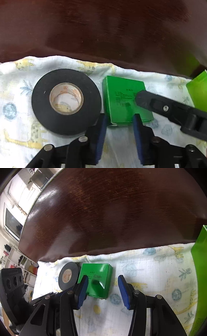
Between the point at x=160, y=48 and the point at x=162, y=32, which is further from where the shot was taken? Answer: The point at x=160, y=48
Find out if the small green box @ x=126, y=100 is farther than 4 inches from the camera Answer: Yep
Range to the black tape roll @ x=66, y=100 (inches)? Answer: About 4.5 inches
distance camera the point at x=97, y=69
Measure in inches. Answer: About 5.6 inches
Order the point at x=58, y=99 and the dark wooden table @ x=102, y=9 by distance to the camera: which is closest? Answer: The dark wooden table @ x=102, y=9
